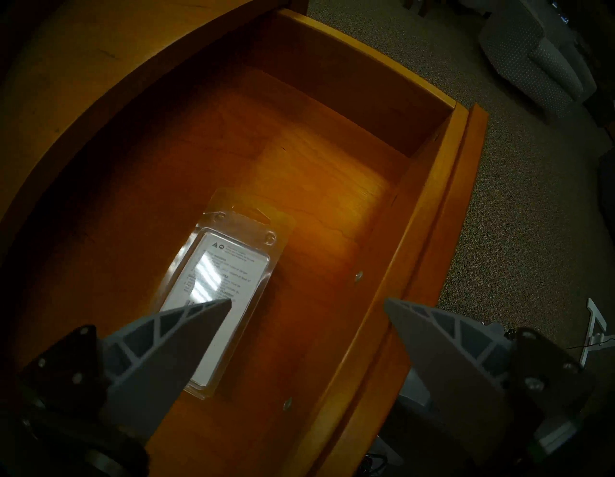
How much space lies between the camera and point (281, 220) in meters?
0.204

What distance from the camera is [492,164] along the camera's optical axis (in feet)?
3.310

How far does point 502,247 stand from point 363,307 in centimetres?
109.4

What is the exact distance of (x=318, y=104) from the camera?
0.821 ft

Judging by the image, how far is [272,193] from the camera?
0.691 feet

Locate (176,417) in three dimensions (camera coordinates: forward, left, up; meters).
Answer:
(0.147, 0.096, -0.131)

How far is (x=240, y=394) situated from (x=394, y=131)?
278mm

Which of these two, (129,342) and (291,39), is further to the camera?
(291,39)

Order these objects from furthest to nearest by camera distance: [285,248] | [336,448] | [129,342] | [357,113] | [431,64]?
[431,64], [357,113], [285,248], [336,448], [129,342]

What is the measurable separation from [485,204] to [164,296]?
1.175 metres

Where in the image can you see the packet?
(217,293)

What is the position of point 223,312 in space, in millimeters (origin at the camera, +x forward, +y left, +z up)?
(104, 38, -33)

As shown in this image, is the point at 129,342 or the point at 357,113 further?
the point at 357,113

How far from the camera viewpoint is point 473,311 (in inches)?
30.48

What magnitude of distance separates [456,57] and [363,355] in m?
1.946

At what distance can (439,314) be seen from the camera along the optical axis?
0.268ft

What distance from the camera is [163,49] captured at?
0.380 feet

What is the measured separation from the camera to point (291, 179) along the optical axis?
0.218 m
